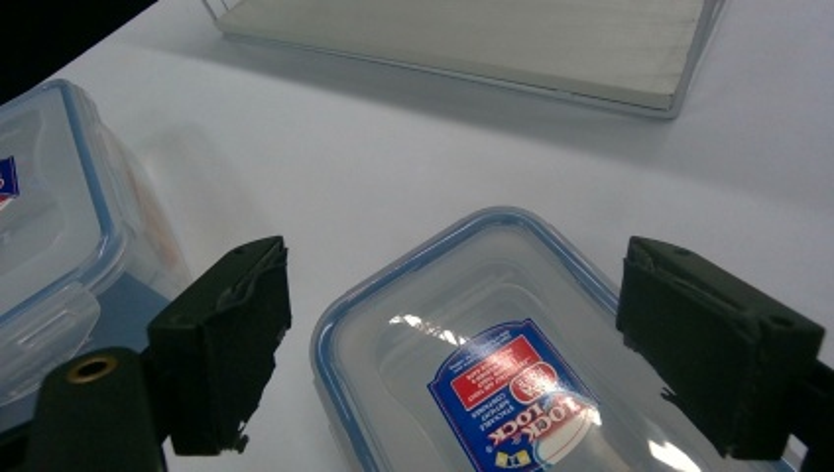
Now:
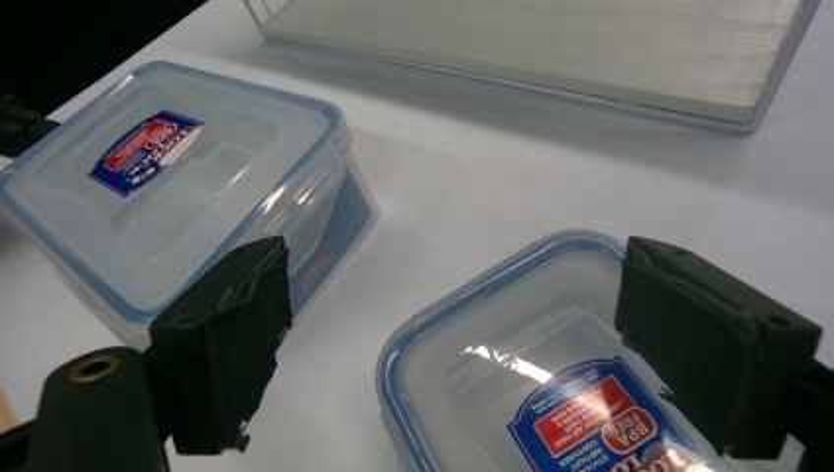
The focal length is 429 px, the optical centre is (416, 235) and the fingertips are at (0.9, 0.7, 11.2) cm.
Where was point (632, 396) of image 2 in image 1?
[538, 352]
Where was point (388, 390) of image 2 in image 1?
[320, 359]
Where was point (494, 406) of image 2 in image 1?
[416, 368]
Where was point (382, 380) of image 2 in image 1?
[315, 350]
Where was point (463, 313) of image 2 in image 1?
[393, 286]
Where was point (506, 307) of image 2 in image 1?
[432, 279]
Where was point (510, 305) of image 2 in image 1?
[436, 277]
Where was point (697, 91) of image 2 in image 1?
[624, 80]
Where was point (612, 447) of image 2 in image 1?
[518, 398]
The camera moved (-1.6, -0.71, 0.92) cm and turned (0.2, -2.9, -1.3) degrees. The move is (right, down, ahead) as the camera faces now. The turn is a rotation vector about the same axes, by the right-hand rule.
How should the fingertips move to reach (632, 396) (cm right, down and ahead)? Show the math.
Match in image 1: (538, 352)
Lens distortion: small
Corrected for the turn = (538, 352) rotated by (-0.2, 2.9, 1.3) degrees = (559, 359)
Shift in x = 559 - 632 = -73 px
Pixels from centre = 559 - 416 = 143 px
Depth = (focal length * move right - pixels from centre * move ahead) / shift = (429 * (-1.6) - 143 * 0.92) / (-73) = (-686.4 - 131.56) / (-73) = -817.96 / (-73) = 11.2 cm
Right of the camera = (x - centre x) * depth / focal length = (632 - 416) * 11.2 / 429 = 5.6 cm
Down from the camera = (y - centre y) * depth / focal length = (396 - 235) * 11.2 / 429 = 4.2 cm
From the fingertips = (right, down, depth) - fingertips = (5.6, 4.2, 11.2) - (0.9, 0.7, 11.2) = (4.7, 3.5, 0.0) cm
Between the fingers? no
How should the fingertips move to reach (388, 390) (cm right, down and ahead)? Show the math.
Match in image 1: (320, 359)
Lens distortion: small
Corrected for the turn = (320, 359) rotated by (-0.2, 2.9, 1.3) degrees = (340, 357)
Shift in x = 340 - 388 = -48 px
Pixels from centre = 340 - 416 = -76 px
Depth = (focal length * move right - pixels from centre * move ahead) / shift = (429 * (-1.6) - (-76) * 0.92) / (-48) = (-686.4 - (-69.92)) / (-48) = -616.48 / (-48) = 12.8 cm
Right of the camera = (x - centre x) * depth / focal length = (388 - 416) * 12.8 / 429 = -0.8 cm
Down from the camera = (y - centre y) * depth / focal length = (390 - 235) * 12.8 / 429 = 4.6 cm
From the fingertips = (right, down, depth) - fingertips = (-0.8, 4.6, 12.8) - (0.9, 0.7, 11.2) = (-1.7, 3.9, 1.6) cm
Between the fingers? no
